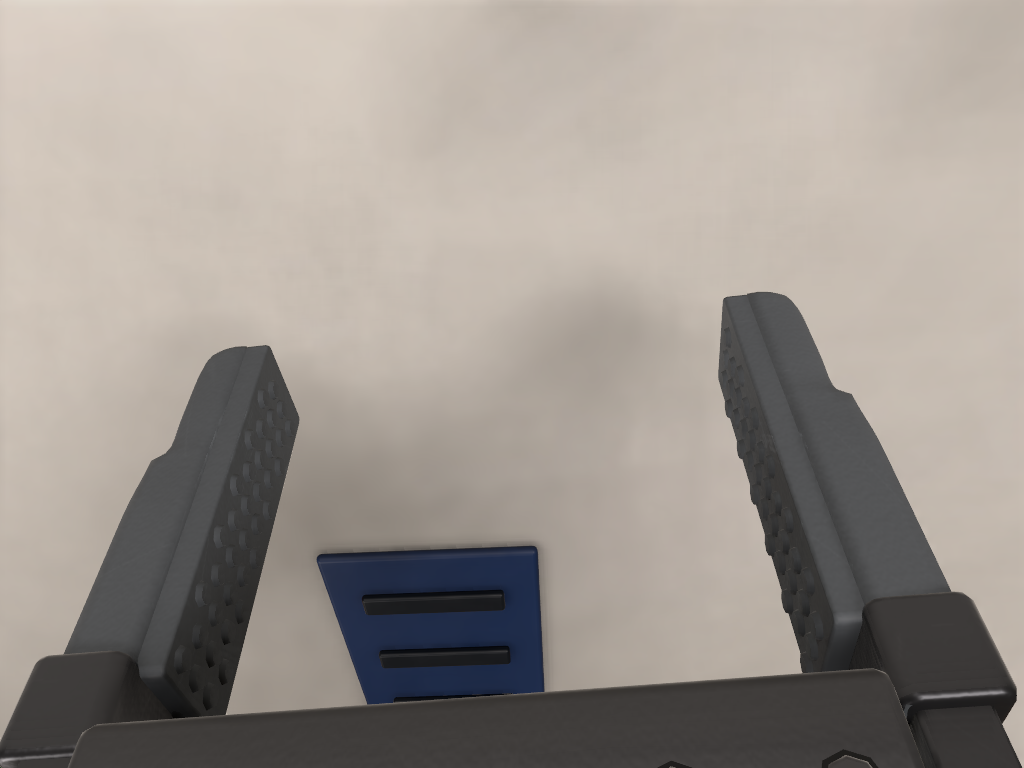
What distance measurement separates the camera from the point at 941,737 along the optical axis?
0.237ft

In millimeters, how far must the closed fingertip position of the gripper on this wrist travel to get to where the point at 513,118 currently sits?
43

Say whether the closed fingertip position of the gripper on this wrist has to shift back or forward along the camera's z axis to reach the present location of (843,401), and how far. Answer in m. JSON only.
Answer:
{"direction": "back", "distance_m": 0.028}

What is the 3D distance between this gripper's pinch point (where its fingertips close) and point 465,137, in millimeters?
41

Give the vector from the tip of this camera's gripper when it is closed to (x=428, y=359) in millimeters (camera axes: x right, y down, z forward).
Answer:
(-16, -2, 46)

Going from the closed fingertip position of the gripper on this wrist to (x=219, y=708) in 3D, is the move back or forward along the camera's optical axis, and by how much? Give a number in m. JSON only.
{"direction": "back", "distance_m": 0.032}

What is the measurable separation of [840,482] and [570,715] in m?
0.044

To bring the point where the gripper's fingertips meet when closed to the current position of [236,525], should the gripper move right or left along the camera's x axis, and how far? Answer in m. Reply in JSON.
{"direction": "left", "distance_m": 0.034}

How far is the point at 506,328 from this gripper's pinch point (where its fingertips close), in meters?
0.042

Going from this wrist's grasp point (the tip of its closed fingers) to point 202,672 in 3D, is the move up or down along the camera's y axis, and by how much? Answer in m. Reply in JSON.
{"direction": "down", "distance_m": 0.037}

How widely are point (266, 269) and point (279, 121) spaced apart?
0.103 feet

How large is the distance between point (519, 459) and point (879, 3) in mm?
119

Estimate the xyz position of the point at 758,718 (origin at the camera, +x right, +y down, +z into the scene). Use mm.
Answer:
(19, 26, 65)

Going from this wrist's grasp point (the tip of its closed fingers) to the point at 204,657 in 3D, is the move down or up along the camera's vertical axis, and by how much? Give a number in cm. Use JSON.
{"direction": "down", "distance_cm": 3.6}

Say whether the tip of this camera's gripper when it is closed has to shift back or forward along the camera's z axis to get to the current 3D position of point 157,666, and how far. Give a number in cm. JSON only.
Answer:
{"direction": "back", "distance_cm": 4.3}

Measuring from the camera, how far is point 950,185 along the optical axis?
150mm

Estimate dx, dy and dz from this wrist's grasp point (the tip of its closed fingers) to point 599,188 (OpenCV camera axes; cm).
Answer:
(1.8, -3.2, 1.9)

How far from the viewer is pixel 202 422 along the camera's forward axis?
4.49 inches

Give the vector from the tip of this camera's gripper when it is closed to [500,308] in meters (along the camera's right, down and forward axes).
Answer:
(0.000, -0.012, 0.037)

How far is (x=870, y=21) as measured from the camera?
0.427 feet
